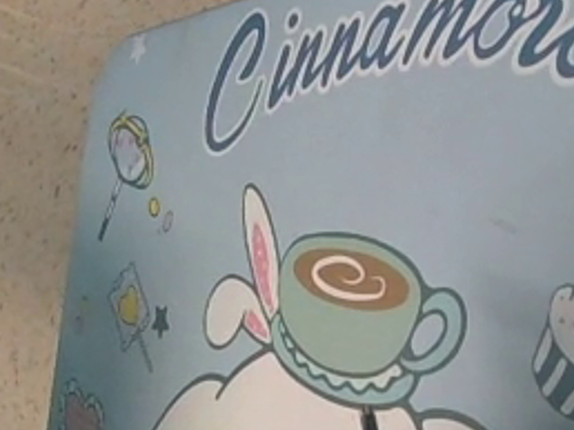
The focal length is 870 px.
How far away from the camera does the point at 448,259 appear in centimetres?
10.4

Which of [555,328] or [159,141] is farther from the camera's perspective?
[159,141]

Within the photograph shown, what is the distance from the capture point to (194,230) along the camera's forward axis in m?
0.15

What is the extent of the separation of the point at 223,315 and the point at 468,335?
5.3 centimetres

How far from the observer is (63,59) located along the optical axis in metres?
0.42

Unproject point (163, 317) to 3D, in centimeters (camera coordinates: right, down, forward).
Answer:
(-2.1, 1.8, 15.8)

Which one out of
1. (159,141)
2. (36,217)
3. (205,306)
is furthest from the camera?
(36,217)

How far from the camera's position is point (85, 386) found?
0.18 m

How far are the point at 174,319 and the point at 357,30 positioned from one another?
0.06m

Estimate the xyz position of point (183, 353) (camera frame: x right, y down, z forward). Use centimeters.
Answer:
(-1.7, 2.4, 15.0)

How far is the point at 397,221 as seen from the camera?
113 millimetres

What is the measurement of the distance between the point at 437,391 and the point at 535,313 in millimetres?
17

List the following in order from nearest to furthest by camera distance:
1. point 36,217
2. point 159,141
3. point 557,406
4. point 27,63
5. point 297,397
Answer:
1. point 557,406
2. point 297,397
3. point 159,141
4. point 36,217
5. point 27,63

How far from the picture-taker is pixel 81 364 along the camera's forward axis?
180 millimetres

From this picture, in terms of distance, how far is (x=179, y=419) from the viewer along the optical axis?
0.15 metres

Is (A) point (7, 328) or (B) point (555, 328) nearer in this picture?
(B) point (555, 328)

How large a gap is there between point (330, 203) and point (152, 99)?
6.1 centimetres

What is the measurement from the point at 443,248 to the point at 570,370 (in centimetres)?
2.4

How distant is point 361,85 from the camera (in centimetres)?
12.5

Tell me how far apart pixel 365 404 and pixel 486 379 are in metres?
0.02

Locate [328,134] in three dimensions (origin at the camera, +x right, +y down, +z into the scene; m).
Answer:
(0.006, -0.011, 0.129)

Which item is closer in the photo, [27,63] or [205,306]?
[205,306]

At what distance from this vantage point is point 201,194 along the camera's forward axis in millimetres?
154
